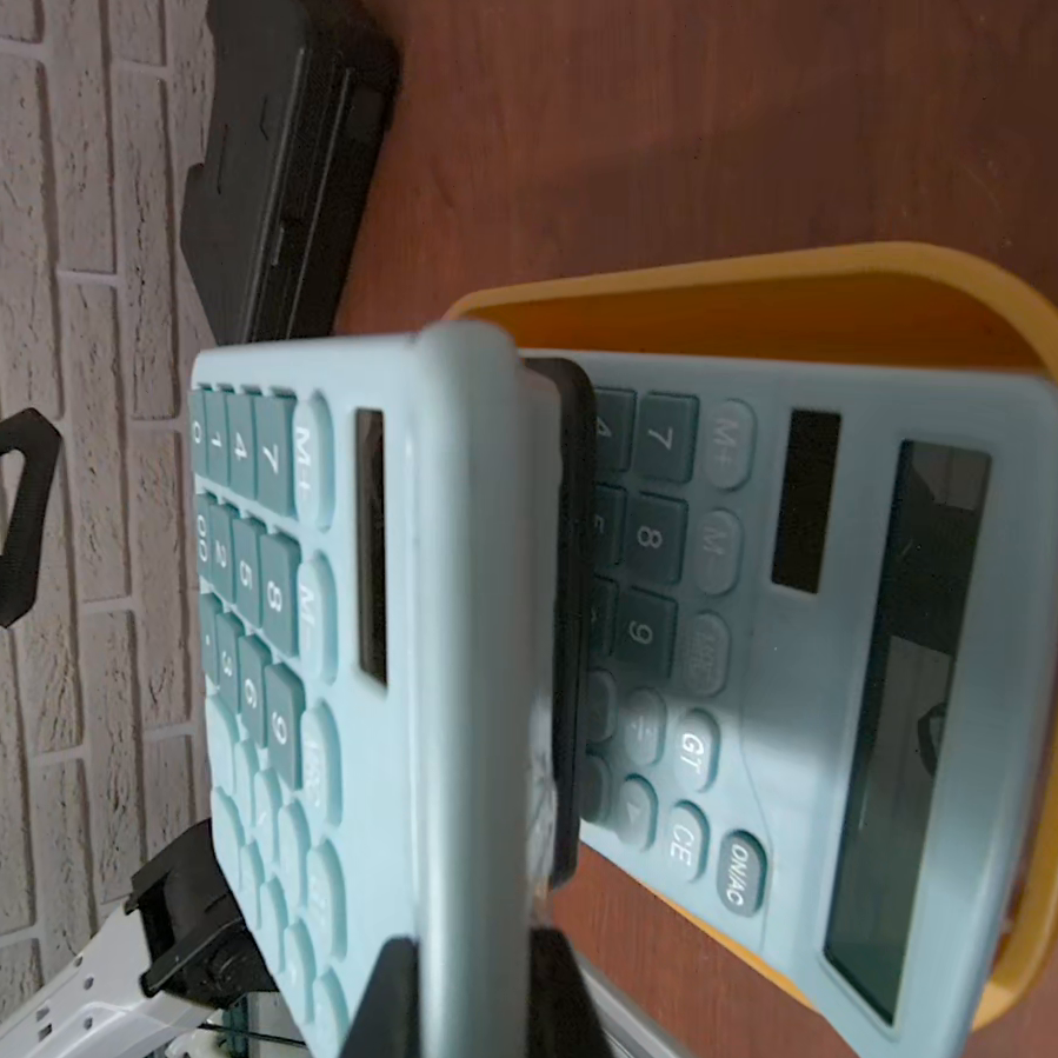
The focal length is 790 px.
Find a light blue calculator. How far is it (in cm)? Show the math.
Position in the image: (833, 513)
Edge pixels: (793, 988), (825, 365)
Size in the image = √((825 − 793)² + (988 − 365)²) = 624 px
True size ≈ 11.6 cm
Depth = focal length × true size ÷ size in the image = 790 × 11.6 ÷ 624 = 14.7 cm
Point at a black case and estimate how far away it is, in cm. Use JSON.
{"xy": [307, 62], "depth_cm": 42.6}
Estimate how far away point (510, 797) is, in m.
0.073
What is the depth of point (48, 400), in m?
0.643
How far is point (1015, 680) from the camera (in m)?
0.130
